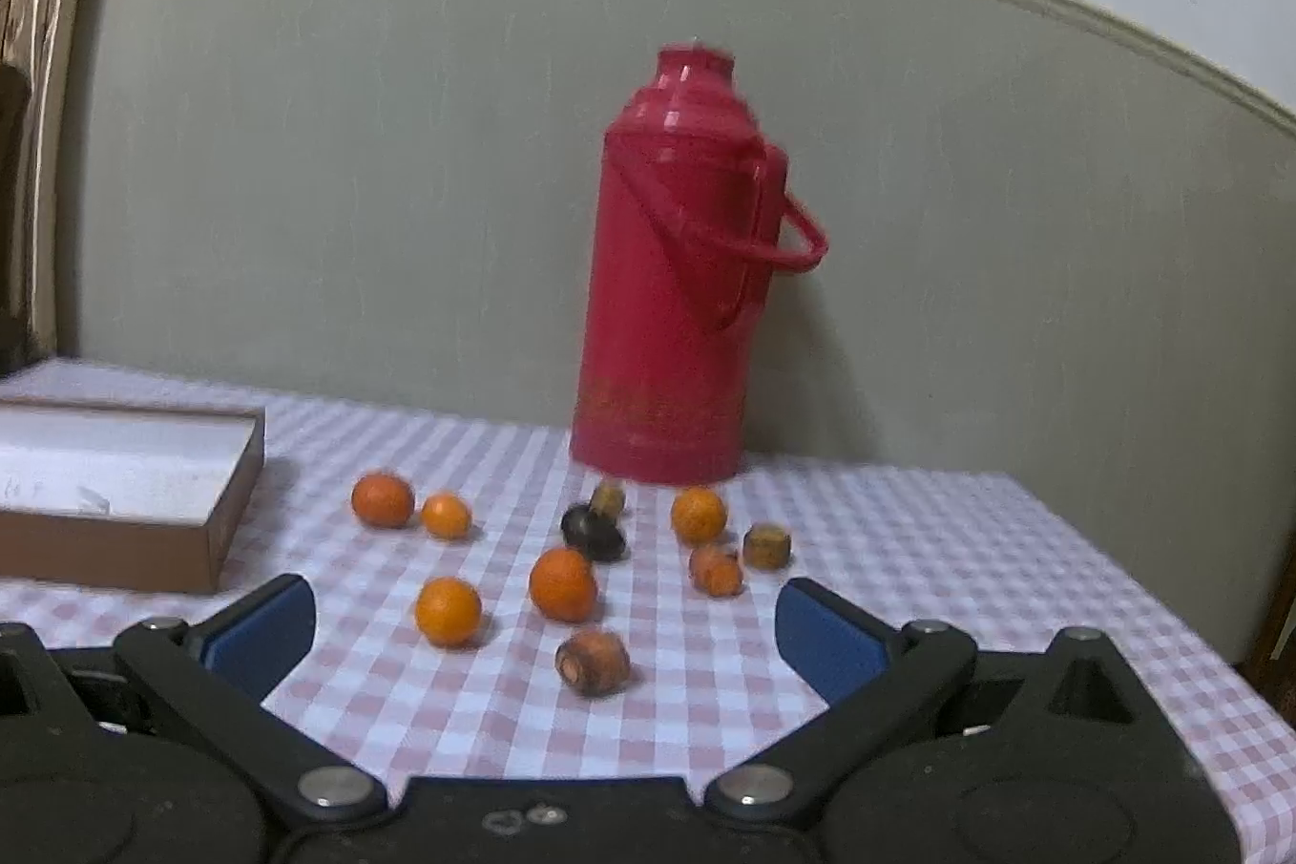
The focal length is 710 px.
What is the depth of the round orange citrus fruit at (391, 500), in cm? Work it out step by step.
Actual size ≈ 4.1 cm
Opposite edges: (351, 500), (413, 500)
Size in pixels = 413 - 351 = 62 px
Distance from the camera = focal length × actual size / size in pixels = 710 × 4.1 / 62 = 47.0 cm
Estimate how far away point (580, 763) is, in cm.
26.4
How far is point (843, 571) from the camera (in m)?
0.452
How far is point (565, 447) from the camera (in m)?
0.661
